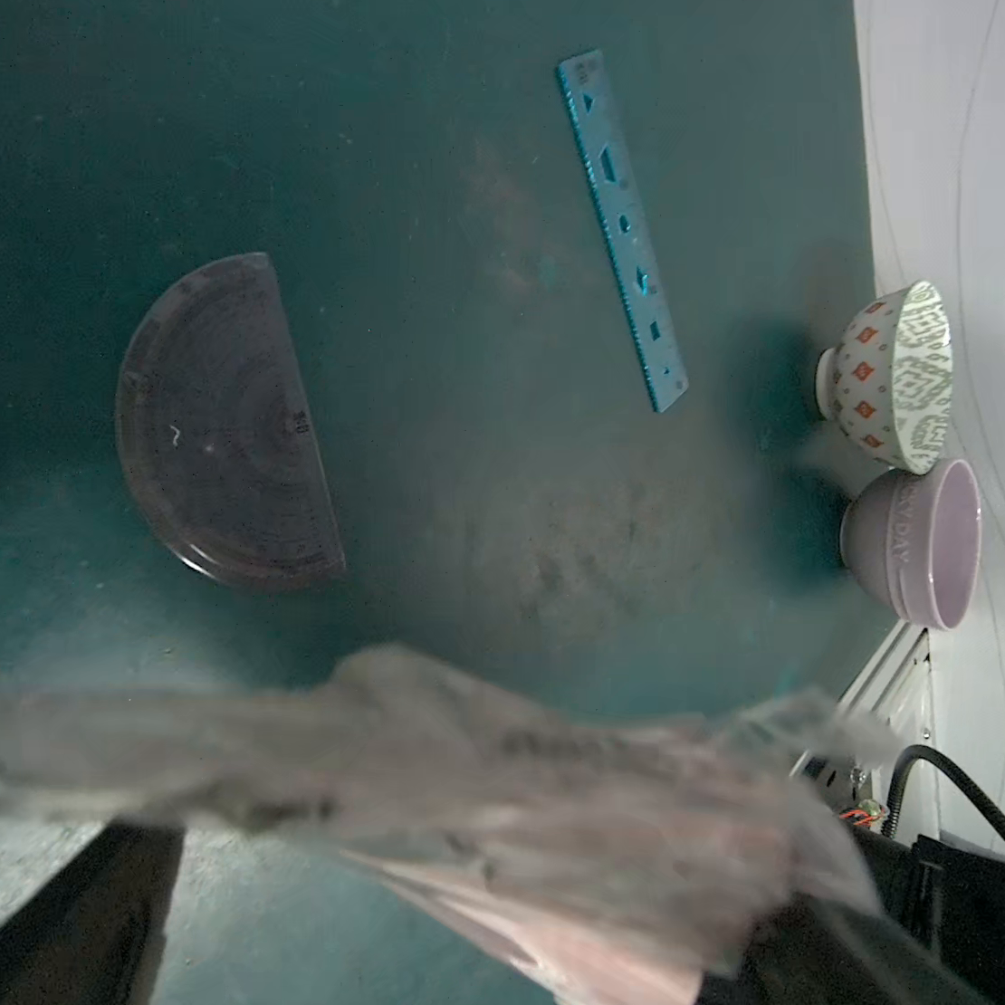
For the protractor, is its width over 3.5 cm? (Y/N) Y.
Along the viewing direction, how far away is the lilac bowl? Round it. Reply in plain English. Looking through the camera, the lilac bowl is about 40 cm away.
From where this photo was taken, how far away is the blue ruler? Round it. Reply in plain English. Relative to the camera, the blue ruler sits at a depth of 29 cm.
